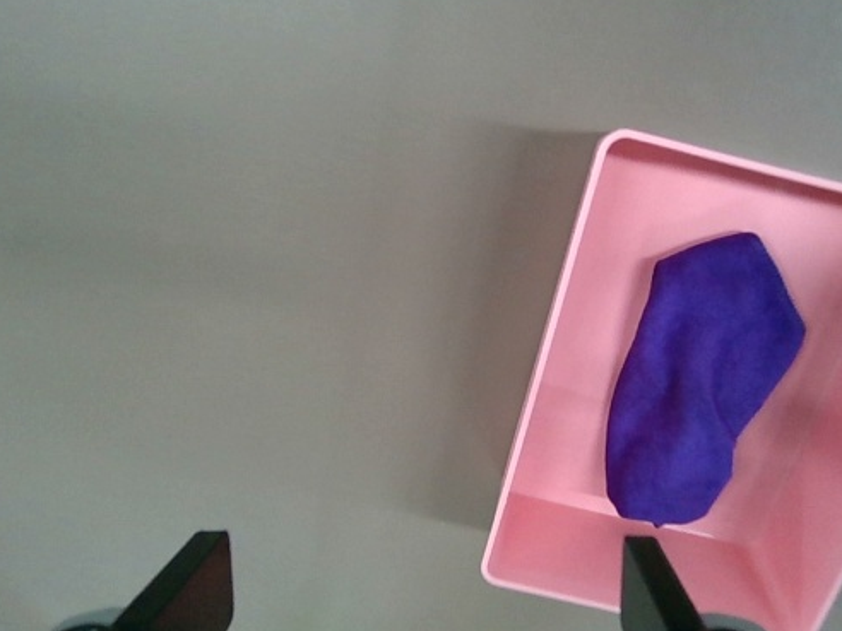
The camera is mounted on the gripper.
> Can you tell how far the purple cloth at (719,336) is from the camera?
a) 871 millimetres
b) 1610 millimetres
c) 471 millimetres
c)
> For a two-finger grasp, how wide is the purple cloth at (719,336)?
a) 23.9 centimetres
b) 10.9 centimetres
b)
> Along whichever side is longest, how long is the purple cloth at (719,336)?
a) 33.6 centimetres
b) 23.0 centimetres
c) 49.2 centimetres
b)
